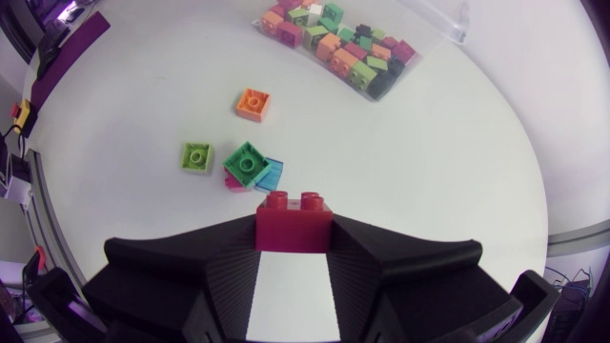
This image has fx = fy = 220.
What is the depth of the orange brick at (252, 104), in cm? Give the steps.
Real size ~ 3.4 cm
Opposite edges: (239, 100), (266, 109)
Apparent size = sqrt((266 - 239)**2 + (109 - 100)**2) = 28 px
Distance = focal length * real size / apparent size = 220 * 3.4 / 28 = 26.7 cm
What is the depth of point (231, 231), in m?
0.064
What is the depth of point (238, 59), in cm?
29.1
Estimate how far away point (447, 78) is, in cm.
33.8
